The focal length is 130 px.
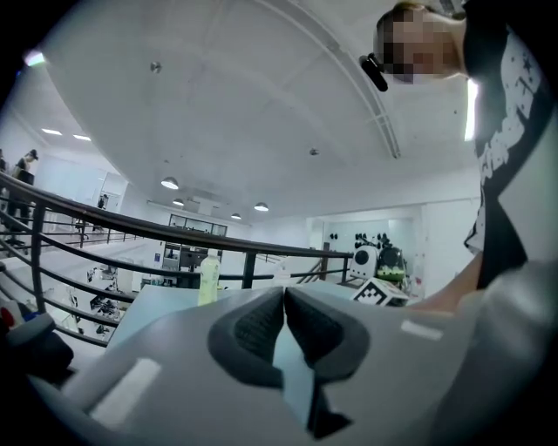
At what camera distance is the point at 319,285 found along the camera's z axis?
941mm

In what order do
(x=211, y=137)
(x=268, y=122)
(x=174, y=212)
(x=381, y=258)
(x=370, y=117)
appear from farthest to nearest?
(x=174, y=212), (x=211, y=137), (x=268, y=122), (x=370, y=117), (x=381, y=258)

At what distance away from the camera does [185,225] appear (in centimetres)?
600.3

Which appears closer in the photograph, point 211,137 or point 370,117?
point 370,117

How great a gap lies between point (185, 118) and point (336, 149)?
388.2cm

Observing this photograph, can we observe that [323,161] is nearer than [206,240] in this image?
No

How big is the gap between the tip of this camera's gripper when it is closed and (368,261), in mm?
1651

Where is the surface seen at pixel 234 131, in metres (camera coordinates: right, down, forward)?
(-1.227, -2.313, 2.847)

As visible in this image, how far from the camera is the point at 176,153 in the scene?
3.337 meters

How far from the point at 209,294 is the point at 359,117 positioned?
3398mm

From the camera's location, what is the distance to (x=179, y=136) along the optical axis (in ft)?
8.890

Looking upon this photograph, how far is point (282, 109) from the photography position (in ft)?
7.190

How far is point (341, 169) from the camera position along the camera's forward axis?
3.701 metres

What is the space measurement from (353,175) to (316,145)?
138.3cm

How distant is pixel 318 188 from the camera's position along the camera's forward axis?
425.0 centimetres

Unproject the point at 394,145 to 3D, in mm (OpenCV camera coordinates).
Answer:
(2461, -1710, 2111)

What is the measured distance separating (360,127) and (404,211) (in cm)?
296.1

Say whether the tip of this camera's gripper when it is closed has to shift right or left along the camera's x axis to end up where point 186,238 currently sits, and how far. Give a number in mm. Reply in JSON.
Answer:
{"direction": "left", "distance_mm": 501}

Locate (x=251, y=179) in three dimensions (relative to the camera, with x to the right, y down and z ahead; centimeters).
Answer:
(-120.0, -170.6, 490.6)

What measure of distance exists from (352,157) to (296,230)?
3.193m

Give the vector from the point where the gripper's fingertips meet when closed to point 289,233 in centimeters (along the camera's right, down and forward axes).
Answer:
(27.0, 37.9, 532.5)

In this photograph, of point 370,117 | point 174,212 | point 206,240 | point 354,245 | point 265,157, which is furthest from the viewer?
point 174,212

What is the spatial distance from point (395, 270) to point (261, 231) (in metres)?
6.059

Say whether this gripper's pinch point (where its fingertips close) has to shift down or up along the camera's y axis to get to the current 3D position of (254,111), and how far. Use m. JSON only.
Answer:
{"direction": "up", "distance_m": 2.433}

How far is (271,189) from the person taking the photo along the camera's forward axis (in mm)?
5509

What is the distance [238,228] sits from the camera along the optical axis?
21.774 feet

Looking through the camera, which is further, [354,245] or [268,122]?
[354,245]
